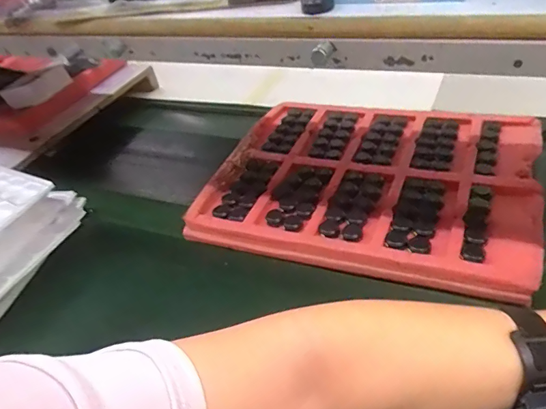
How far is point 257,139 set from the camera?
0.842 m

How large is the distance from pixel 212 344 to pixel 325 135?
23.40 inches

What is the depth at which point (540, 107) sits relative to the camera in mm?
944

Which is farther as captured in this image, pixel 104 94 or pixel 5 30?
pixel 104 94

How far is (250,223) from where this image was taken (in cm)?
66.8

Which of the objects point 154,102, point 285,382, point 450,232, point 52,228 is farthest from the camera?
point 154,102

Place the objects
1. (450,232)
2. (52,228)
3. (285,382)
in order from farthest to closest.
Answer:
(52,228), (450,232), (285,382)

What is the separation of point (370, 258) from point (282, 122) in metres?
0.388

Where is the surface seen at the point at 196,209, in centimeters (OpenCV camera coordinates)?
(-12.1, 0.8, 70.6)

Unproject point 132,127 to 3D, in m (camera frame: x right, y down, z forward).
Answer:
(-0.348, -0.193, 1.118)

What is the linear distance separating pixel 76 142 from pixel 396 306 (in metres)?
0.958

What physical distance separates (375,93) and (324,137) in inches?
20.82

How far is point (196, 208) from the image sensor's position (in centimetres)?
70.7

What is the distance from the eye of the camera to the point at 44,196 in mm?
702

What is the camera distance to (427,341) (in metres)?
0.281

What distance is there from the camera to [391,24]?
357mm

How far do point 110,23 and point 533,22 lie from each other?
432 millimetres

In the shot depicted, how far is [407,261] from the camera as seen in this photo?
0.560m

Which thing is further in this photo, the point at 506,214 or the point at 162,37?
the point at 506,214

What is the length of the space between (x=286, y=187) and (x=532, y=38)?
457 mm

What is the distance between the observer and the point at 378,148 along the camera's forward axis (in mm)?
759

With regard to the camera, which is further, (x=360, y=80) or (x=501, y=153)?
(x=360, y=80)

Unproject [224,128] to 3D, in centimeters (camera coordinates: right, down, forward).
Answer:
(-12.0, -19.2, 111.7)
